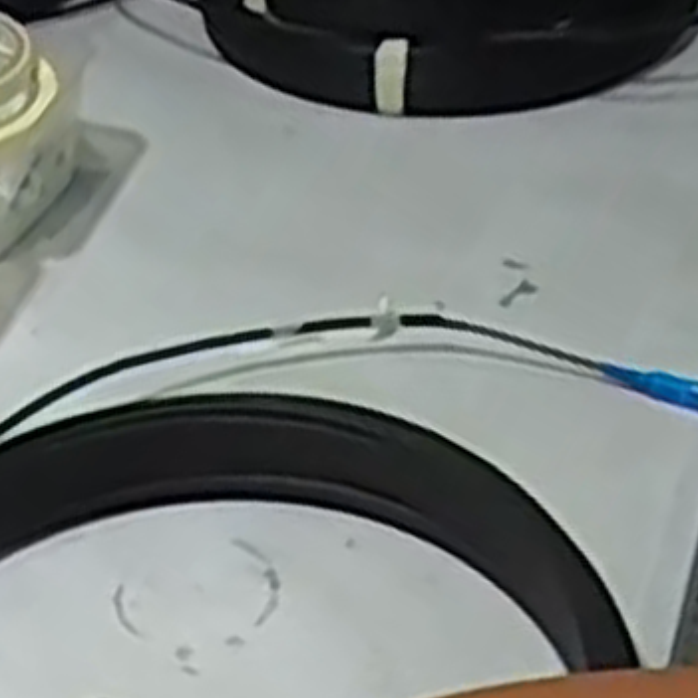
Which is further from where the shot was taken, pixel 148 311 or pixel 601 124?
pixel 601 124

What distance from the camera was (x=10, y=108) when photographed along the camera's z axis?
2.349 ft

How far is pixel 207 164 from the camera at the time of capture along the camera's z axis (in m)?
0.763

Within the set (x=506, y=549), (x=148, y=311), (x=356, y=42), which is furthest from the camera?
(x=356, y=42)

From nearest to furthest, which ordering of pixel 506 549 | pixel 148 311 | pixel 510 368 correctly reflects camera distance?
1. pixel 506 549
2. pixel 510 368
3. pixel 148 311

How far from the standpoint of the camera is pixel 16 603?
0.540m

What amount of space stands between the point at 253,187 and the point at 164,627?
27.4 centimetres

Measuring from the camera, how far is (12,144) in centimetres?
71.0

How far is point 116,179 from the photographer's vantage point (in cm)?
76.6

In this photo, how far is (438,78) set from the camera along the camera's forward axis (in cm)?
79.0

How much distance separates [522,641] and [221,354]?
18.6cm

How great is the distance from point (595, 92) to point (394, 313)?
0.223 meters

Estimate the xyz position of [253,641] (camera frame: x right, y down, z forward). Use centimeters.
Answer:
(-3.3, 10.2, 52.4)

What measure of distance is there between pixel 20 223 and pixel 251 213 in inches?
4.37

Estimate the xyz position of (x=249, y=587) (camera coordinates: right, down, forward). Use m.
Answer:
(-0.036, 0.086, 0.543)

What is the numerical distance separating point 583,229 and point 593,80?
0.116 metres

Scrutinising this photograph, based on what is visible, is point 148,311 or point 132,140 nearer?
point 148,311

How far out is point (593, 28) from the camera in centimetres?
78.5

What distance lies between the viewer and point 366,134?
0.771 metres

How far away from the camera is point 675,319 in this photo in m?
0.700

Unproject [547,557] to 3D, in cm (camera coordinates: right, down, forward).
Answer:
(6.6, 7.0, 51.1)

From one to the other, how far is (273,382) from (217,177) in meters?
0.163

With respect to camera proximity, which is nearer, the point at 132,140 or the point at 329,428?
the point at 329,428
